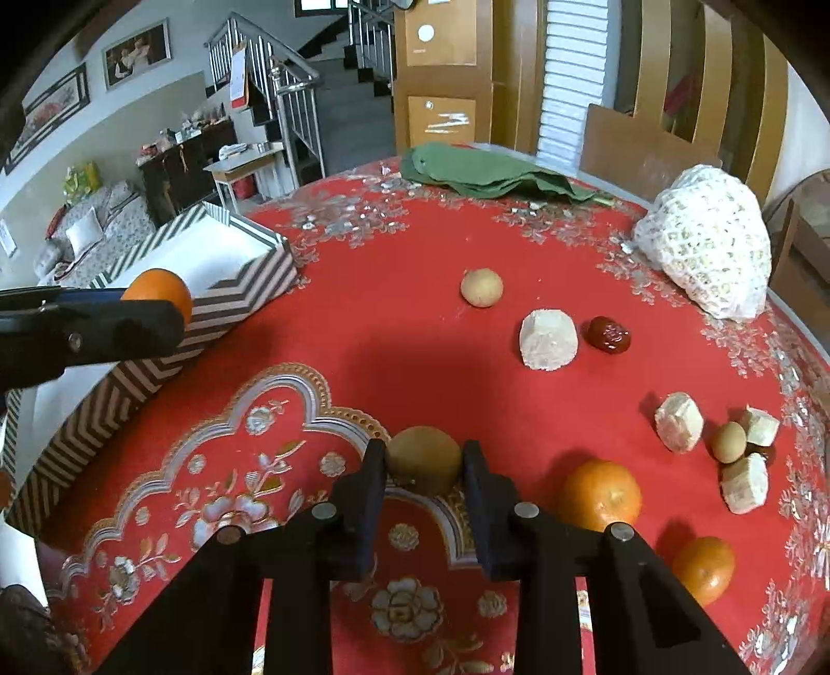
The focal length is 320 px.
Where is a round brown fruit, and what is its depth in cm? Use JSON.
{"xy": [424, 459], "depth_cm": 10.7}
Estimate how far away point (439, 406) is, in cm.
15.2
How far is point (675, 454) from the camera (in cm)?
12.6
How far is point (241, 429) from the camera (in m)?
0.14
